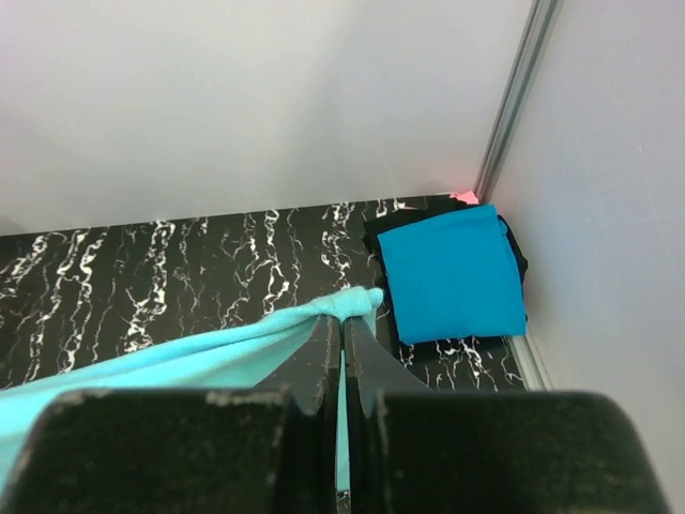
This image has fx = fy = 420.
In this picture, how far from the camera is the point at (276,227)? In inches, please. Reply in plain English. The estimated depth of the point at (276,227) from the camera is 32.3 in.
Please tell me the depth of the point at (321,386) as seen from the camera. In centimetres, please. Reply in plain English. The range from the camera to the point at (321,386) is 8.0 cm.
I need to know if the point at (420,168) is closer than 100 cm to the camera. Yes
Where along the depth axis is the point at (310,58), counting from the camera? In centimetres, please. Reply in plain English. Measured from the camera, the point at (310,58) is 59.6 cm away.
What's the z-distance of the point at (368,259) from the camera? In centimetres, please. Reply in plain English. The point at (368,259) sits 77.1 cm from the camera.
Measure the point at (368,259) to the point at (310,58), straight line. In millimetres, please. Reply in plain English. The point at (310,58) lies at a distance from the point at (368,259) of about 348 mm.
